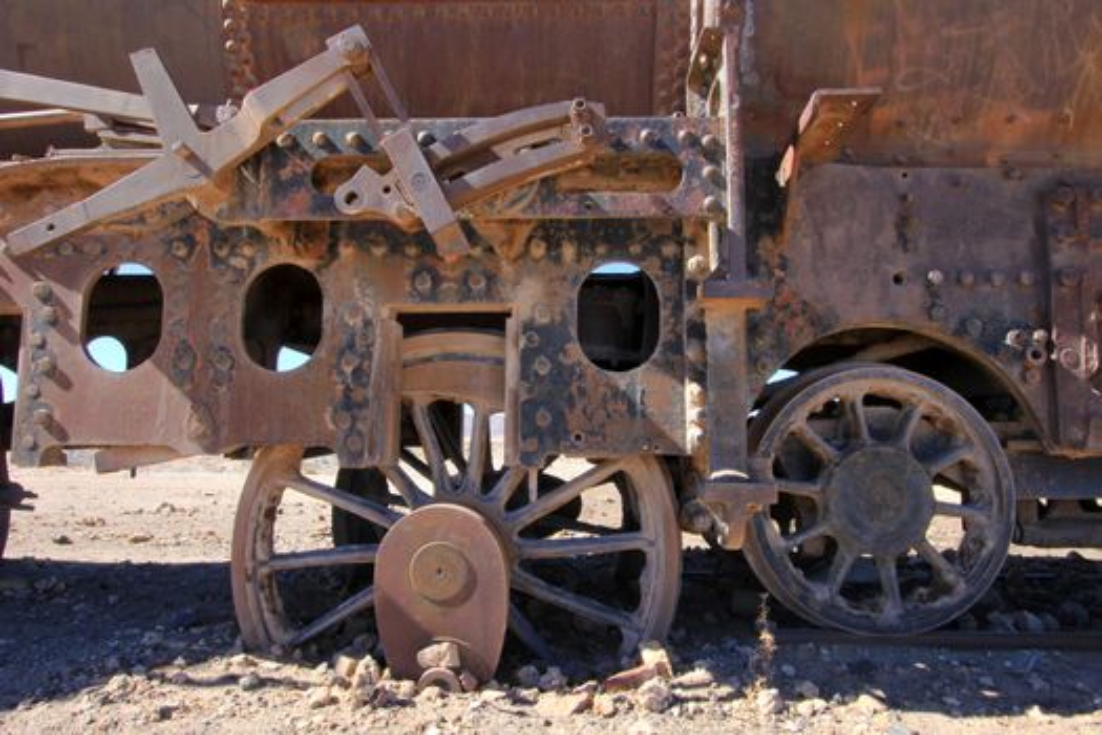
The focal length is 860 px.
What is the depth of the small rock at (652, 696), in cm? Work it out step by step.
Edges: (636, 697), (674, 697)
Physical size: about 13.4 cm
Apparent size = 674 - 636 = 38 px
Distance from the camera = focal length * physical size / apparent size = 860 * 13.4 / 38 = 303.3 cm
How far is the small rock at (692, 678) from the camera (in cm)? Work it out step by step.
Edges: (670, 682), (714, 677)
Physical size: about 16.3 cm
Apparent size = sqrt((714 - 670)^2 + (682 - 677)^2) = 44 px
Distance from the camera = focal length * physical size / apparent size = 860 * 16.3 / 44 = 318.6 cm
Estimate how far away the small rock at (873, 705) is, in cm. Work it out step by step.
Edges: (858, 696), (888, 710)
Physical size: about 11.7 cm
Apparent size = sqrt((888 - 858)^2 + (710 - 696)^2) = 33 px
Distance from the camera = focal length * physical size / apparent size = 860 * 11.7 / 33 = 304.9 cm
